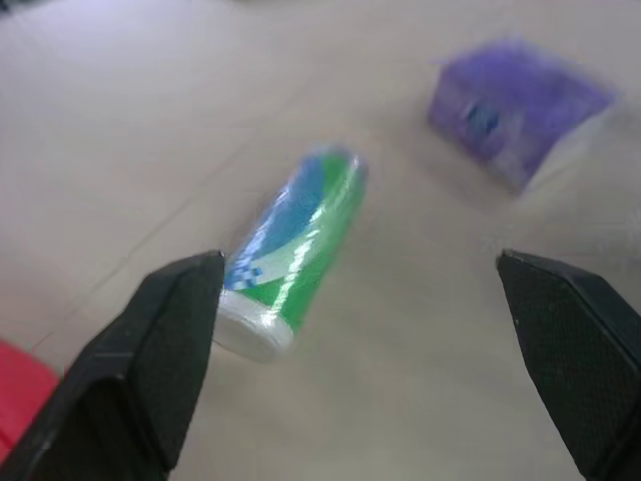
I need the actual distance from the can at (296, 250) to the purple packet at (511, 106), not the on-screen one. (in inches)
Around 7.4in.
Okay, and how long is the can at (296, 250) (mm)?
Around 142mm.
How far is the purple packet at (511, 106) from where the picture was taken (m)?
Around 0.274m.
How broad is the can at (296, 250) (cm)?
Around 4.7cm.
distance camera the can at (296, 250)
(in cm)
Around 21.2cm.
